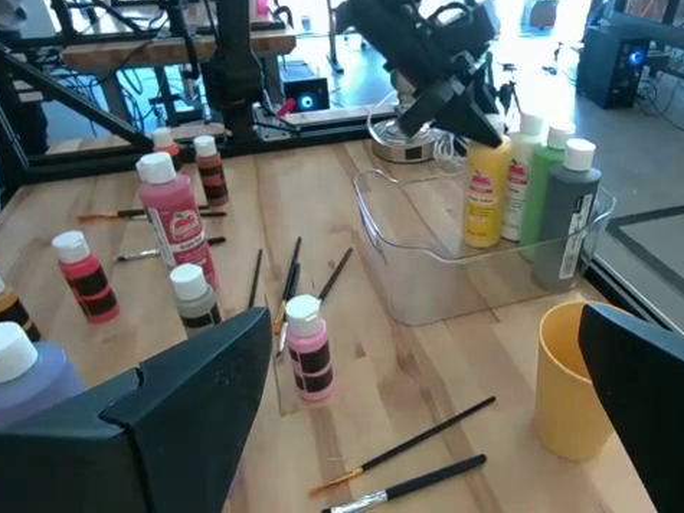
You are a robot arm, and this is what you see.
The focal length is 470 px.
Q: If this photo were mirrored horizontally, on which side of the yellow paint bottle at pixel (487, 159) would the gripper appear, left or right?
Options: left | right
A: right
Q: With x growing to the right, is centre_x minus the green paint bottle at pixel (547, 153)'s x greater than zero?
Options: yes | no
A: no
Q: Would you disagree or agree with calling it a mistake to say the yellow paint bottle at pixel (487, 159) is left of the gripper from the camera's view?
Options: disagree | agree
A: agree
